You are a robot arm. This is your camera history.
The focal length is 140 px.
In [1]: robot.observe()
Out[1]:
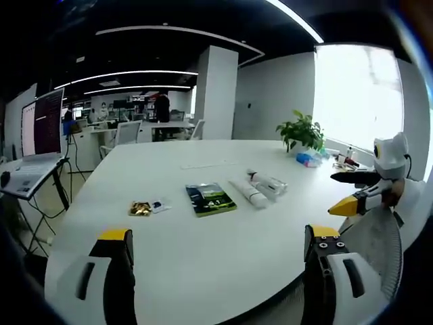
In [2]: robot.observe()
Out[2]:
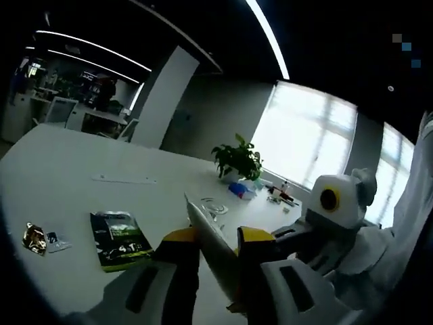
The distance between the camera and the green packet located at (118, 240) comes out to 7.9 inches.
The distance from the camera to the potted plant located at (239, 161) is 39.2 inches.
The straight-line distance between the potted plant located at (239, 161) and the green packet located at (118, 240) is 34.7 inches.
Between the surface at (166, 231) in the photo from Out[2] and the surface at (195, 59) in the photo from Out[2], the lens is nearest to the surface at (166, 231) in the photo from Out[2].
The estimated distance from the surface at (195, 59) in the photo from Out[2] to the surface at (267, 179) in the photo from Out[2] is 124.3 inches.
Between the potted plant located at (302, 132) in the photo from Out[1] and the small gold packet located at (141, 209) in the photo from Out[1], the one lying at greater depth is the potted plant.
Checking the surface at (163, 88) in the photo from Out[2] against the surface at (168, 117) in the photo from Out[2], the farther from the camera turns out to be the surface at (168, 117) in the photo from Out[2].
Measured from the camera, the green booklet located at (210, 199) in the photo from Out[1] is 16.5 inches away.
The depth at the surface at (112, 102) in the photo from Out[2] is 106.8 inches.
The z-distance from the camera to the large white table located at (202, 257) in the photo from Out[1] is 9.1 inches.
